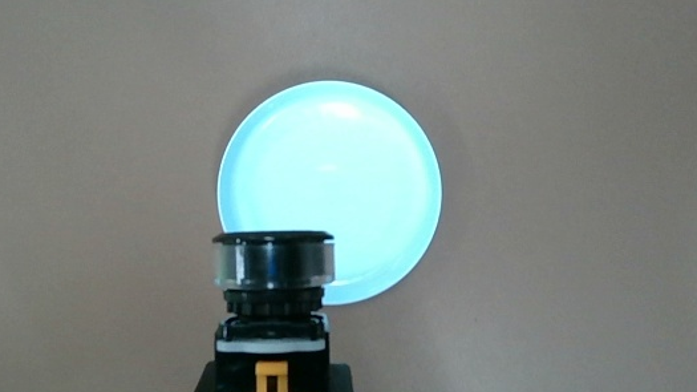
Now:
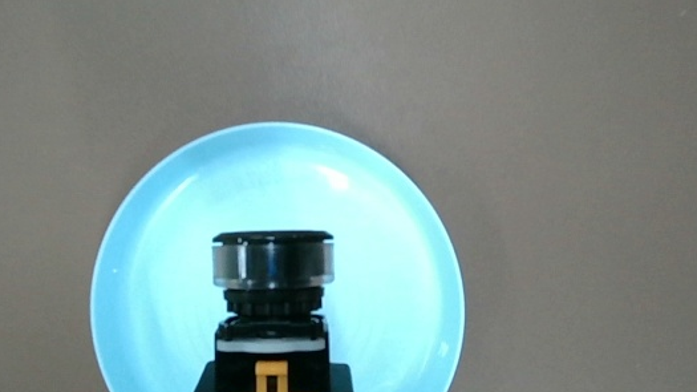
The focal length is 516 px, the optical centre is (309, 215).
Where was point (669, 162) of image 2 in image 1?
[558, 71]
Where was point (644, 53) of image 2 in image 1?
[536, 4]
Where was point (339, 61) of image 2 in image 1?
[345, 36]
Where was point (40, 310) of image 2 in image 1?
[183, 218]
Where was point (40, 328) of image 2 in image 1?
[185, 229]
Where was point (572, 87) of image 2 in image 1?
[493, 31]
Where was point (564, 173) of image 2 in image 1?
[494, 87]
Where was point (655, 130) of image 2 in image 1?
[547, 52]
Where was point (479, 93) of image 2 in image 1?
[436, 44]
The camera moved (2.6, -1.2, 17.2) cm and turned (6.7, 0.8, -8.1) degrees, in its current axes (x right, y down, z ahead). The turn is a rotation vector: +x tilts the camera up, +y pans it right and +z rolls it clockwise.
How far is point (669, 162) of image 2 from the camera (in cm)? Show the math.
Same point in image 1: (558, 71)
Lens distortion: small
With the camera's turn undone = (558, 71) rotated by (-6.7, -0.8, 8.1) degrees = (557, 169)
Disparity in x = 557 - 669 = -112 px
Pixels from centre = 557 - 309 = 248 px
Depth = (focal length * move right - pixels from centre * move ahead) / disparity = (516 * 2.6 - 248 * 17.2) / (-112) = (1341.6 - 4265.6) / (-112) = -2924 / (-112) = 26.1 cm
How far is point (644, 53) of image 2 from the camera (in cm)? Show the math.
Same point in image 1: (536, 4)
Lens distortion: small
With the camera's turn undone = (536, 4) rotated by (-6.7, -0.8, 8.1) degrees = (542, 104)
Disparity in x = 542 - 644 = -102 px
Pixels from centre = 542 - 309 = 233 px
Depth = (focal length * move right - pixels from centre * move ahead) / disparity = (516 * 2.6 - 233 * 17.2) / (-102) = (1341.6 - 4007.6) / (-102) = -2666 / (-102) = 26.1 cm
